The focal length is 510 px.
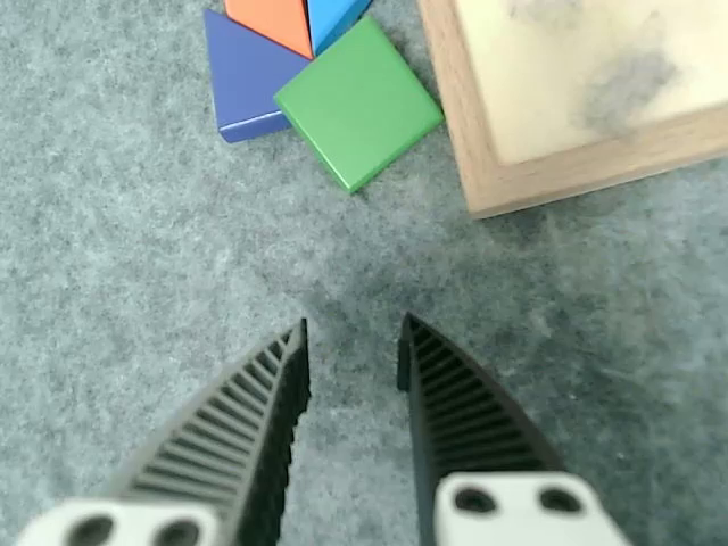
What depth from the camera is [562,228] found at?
0.137 meters

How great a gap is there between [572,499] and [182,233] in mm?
135

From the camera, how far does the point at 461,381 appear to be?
10.4 centimetres

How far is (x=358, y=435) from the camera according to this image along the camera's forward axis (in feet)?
0.467

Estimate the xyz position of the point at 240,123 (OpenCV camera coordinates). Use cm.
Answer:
(-3.7, -4.7, 15.7)

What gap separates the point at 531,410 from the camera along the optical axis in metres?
0.133

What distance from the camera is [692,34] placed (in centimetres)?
13.1

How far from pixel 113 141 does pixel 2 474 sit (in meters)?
0.119

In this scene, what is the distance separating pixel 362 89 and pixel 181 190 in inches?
2.65

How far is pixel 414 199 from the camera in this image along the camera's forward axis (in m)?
0.147

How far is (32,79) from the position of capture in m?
0.190

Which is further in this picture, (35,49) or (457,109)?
(35,49)

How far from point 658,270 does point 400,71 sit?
8.5cm

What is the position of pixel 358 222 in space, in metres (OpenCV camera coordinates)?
(-0.001, -0.016, 0.150)

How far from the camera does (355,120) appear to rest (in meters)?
0.143

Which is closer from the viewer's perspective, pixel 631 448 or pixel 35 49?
pixel 631 448

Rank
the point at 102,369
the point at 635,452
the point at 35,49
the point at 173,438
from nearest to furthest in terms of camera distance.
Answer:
the point at 173,438 < the point at 635,452 < the point at 102,369 < the point at 35,49
